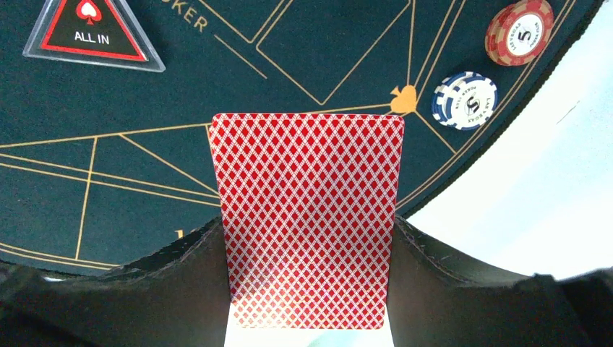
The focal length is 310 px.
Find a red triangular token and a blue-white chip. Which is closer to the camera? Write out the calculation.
Red triangular token: at (90, 32), depth ≈ 17.1 cm
Blue-white chip: at (465, 100), depth ≈ 22.6 cm
Comparison: 17.1 < 22.6
Answer: red triangular token
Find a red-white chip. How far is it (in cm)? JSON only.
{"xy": [519, 32], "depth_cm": 21.1}
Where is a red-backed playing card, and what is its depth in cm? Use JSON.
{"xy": [306, 181], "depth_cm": 10.7}
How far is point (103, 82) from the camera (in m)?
0.192
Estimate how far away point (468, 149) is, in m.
0.262
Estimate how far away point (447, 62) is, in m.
0.225
